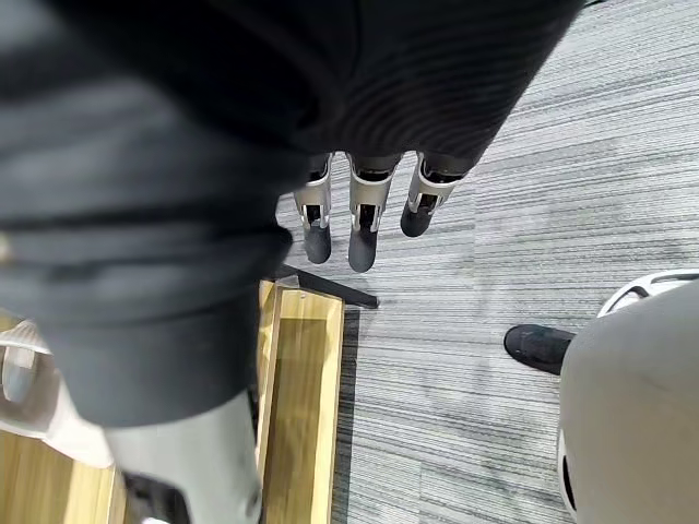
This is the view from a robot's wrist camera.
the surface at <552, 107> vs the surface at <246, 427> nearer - the surface at <246, 427>
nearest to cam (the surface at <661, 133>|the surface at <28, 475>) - the surface at <28, 475>
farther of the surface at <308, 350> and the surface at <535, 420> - the surface at <308, 350>
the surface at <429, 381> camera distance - 60 cm
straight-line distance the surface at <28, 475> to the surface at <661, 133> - 95 cm
